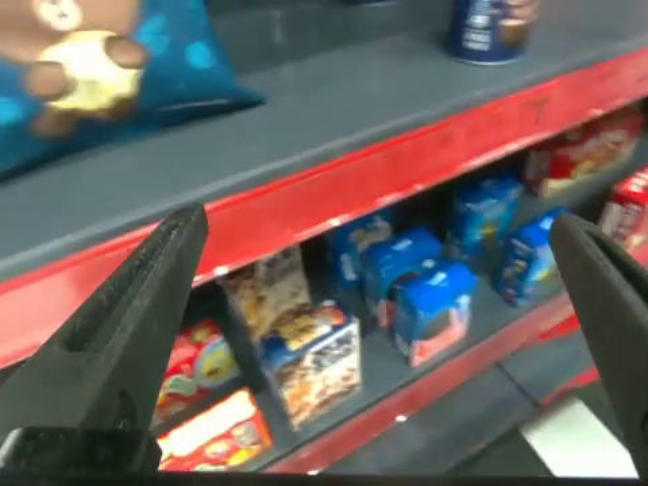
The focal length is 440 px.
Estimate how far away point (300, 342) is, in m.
0.485
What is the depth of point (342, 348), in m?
0.522
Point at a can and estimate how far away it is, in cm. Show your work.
Pixel: (492, 22)
Endpoints: (450, 32), (529, 32)
Span in pixels = 529 - 450 = 79 px
Physical span ≈ 6.5 cm
Depth = focal length × physical span / span in pixels = 440 × 6.5 / 79 = 36.2 cm
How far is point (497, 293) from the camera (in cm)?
72.1
